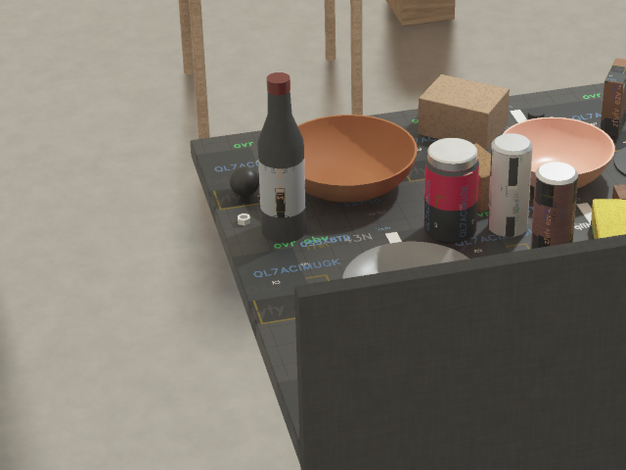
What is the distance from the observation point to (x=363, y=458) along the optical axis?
1729 mm

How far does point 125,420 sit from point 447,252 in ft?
3.831

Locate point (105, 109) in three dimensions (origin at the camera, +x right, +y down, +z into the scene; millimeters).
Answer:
(-529, -320, 4082)

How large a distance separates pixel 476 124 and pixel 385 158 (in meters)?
0.143

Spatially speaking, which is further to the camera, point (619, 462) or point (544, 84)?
point (544, 84)

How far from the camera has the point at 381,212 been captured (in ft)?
7.175

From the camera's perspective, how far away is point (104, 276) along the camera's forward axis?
11.354 ft

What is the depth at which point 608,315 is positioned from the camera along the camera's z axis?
1.703m

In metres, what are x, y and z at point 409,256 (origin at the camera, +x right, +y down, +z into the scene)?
(0.125, 0.027, 2.079)

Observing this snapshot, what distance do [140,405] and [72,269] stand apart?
0.502 metres

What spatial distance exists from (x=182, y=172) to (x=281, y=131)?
5.859 feet

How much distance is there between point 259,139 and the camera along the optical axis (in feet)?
6.796

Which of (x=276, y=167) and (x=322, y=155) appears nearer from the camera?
(x=276, y=167)

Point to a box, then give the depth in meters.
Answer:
(614, 99), 2.313 meters

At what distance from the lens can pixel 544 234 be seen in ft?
6.683

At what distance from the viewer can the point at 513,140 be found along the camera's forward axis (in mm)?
2077

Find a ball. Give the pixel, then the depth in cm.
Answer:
[244,181], 220.2 cm

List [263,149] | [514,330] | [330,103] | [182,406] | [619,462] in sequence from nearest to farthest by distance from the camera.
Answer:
[514,330]
[619,462]
[263,149]
[182,406]
[330,103]

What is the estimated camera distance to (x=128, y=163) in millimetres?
3857
